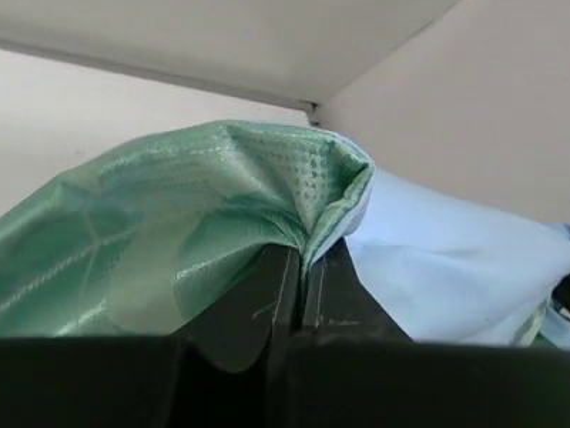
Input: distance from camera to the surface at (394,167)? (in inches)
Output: 44.1 in
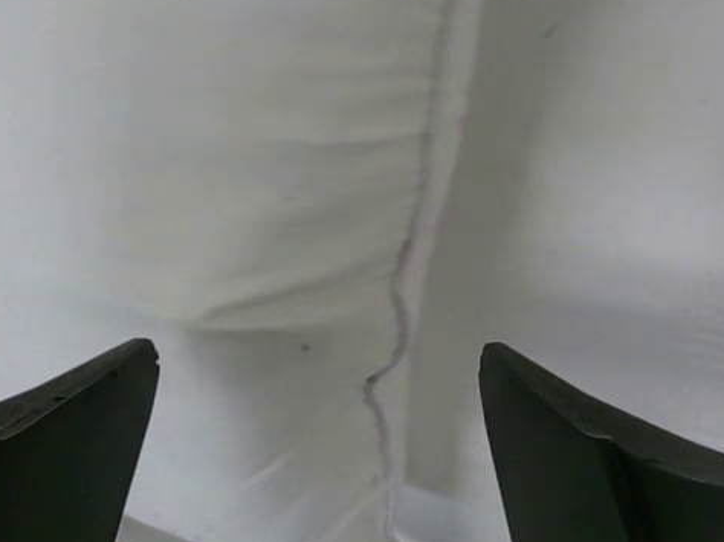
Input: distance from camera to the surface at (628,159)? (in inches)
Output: 9.9 in
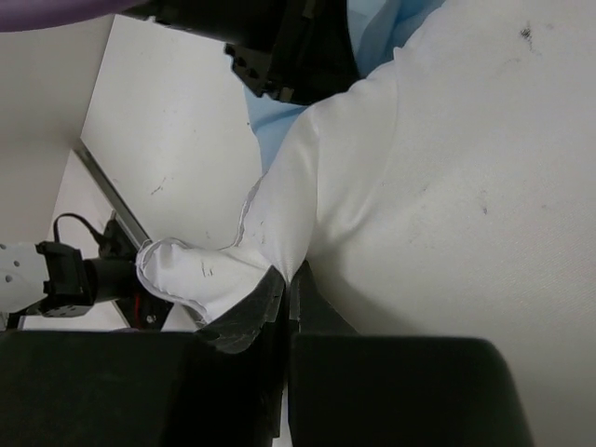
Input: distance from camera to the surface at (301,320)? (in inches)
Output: 3.3 in
